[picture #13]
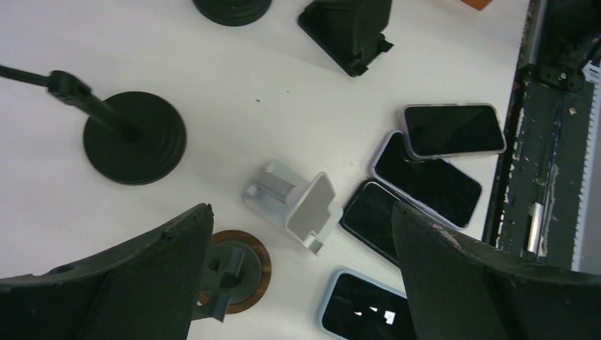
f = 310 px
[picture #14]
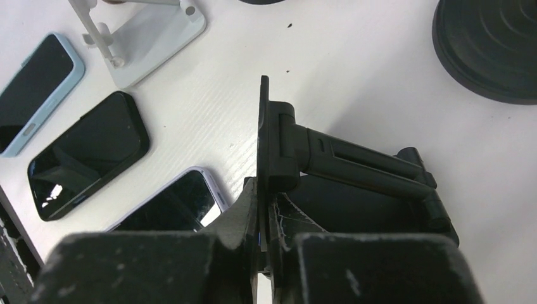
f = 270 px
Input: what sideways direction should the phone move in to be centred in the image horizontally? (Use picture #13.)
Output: Left.
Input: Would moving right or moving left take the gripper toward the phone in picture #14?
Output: Left.
